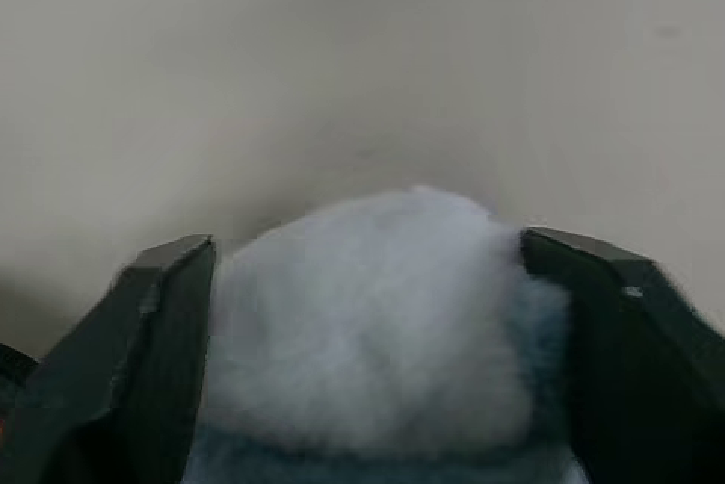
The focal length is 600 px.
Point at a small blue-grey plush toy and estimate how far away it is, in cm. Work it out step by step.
Location: (384, 383)
Opposite edges: (207, 369), (561, 369)
Span in the image = 561 − 207 = 354 px
True span ≈ 5.1 cm
Distance = focal length × true span / span in the image = 600 × 5.1 / 354 = 8.6 cm
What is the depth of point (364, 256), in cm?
9.2
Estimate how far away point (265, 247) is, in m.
0.098
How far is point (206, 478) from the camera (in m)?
0.085
